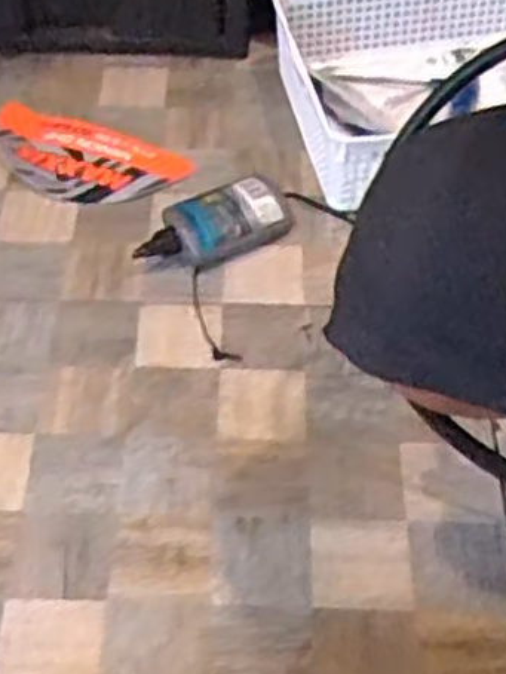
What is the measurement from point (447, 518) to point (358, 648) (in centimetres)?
11.5

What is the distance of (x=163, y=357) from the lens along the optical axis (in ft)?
2.507

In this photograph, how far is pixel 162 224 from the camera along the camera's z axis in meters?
0.838

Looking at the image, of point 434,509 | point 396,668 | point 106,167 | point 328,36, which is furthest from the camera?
point 328,36

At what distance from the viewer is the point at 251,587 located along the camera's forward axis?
2.088 feet

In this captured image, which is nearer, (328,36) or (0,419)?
(0,419)

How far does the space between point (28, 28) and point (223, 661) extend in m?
0.708

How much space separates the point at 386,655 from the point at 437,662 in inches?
1.21

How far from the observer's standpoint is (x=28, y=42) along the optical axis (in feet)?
3.408

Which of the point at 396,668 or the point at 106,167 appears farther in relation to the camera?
the point at 106,167

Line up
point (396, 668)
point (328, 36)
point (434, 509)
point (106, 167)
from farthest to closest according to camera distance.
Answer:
1. point (328, 36)
2. point (106, 167)
3. point (434, 509)
4. point (396, 668)

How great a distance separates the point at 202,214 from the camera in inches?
32.64

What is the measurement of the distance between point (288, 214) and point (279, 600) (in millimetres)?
352

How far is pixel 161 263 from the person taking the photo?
81.7 centimetres

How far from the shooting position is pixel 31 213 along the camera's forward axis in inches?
34.59

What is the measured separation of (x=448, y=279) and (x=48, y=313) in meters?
0.432

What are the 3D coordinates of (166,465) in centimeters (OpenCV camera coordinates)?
(-6.1, 9.1, 69.8)

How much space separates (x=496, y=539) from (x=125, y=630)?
25.2 cm

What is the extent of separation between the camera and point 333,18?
0.991 metres

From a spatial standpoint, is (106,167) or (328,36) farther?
(328,36)

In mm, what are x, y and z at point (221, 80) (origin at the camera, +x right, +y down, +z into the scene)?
(-31, -250, 988)

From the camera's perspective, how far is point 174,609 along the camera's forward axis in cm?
62.1

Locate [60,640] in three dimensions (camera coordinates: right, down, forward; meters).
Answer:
(-0.120, 0.189, 0.605)
